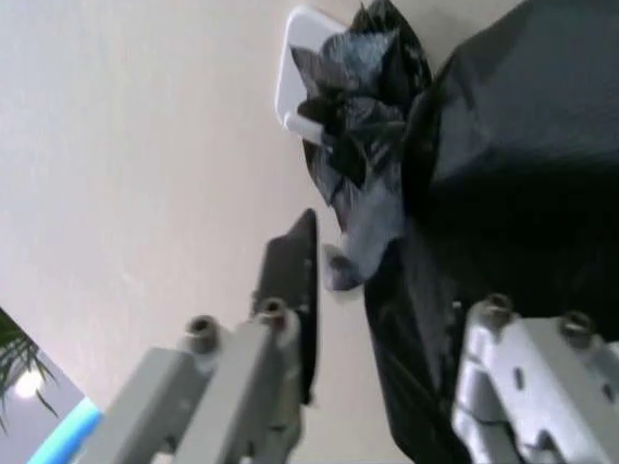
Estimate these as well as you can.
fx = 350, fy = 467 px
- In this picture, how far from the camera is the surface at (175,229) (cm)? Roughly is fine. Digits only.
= 29
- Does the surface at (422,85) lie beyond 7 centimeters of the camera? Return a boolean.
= true
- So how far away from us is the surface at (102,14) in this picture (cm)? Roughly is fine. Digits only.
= 24
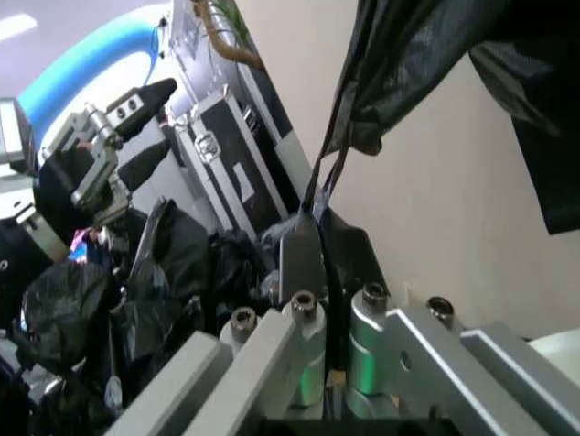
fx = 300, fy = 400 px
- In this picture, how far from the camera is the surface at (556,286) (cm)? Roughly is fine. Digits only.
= 40
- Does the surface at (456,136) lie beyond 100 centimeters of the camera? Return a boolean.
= false
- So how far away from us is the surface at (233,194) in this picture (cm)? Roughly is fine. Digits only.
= 113
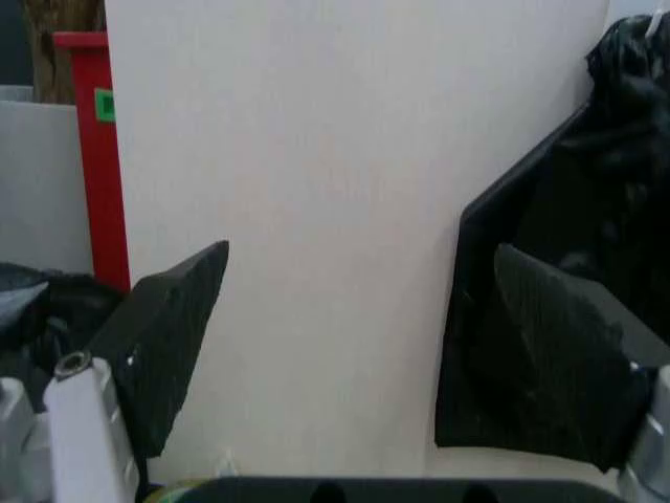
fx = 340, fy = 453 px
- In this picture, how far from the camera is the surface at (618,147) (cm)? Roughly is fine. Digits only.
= 36
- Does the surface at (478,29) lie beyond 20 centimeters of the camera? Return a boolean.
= true
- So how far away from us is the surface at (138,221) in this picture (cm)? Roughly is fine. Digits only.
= 47
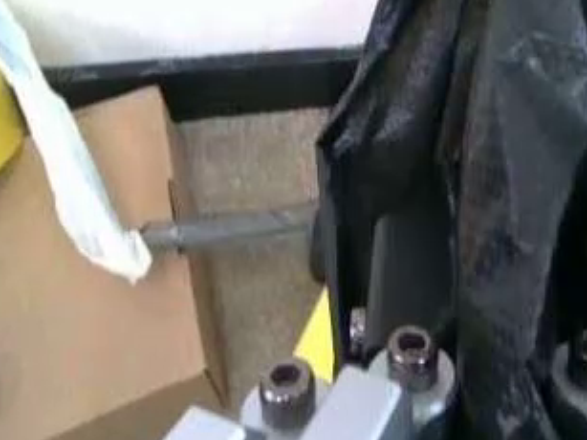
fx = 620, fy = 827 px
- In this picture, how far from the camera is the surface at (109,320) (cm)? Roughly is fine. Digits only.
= 43
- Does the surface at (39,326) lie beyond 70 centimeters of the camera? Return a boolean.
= false
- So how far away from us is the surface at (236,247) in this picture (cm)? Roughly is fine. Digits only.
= 51
